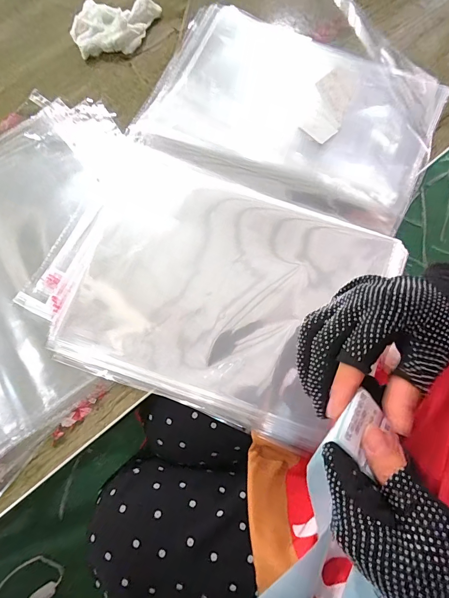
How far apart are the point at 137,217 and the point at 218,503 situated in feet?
0.964

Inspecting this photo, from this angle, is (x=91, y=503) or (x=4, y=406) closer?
(x=4, y=406)

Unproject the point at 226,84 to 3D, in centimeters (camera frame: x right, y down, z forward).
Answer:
(0.2, -26.5, 42.3)

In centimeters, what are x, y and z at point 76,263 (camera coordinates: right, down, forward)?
(-15.7, -3.8, 36.4)

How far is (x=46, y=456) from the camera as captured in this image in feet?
1.045

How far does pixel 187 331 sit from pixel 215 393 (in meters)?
0.066

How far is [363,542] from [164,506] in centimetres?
17.5

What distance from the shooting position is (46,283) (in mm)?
357

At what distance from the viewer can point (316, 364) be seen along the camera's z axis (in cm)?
23.2

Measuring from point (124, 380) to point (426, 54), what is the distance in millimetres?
528

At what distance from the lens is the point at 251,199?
365 millimetres

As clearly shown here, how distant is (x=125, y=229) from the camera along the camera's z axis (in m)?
0.369

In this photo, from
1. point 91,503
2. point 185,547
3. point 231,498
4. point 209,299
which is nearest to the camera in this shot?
point 185,547

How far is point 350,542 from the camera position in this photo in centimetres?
18.6

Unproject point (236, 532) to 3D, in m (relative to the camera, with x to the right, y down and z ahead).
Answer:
(0.011, 0.199, 0.292)

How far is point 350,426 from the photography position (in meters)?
0.208

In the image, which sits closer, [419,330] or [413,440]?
[419,330]

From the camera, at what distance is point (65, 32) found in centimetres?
45.3

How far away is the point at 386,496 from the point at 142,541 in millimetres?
202

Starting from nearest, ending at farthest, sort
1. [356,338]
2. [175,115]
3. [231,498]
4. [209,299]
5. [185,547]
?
1. [356,338]
2. [185,547]
3. [231,498]
4. [209,299]
5. [175,115]

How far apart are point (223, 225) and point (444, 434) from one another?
300 millimetres

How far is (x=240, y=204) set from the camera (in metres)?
0.367

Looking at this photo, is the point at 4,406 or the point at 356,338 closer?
the point at 356,338
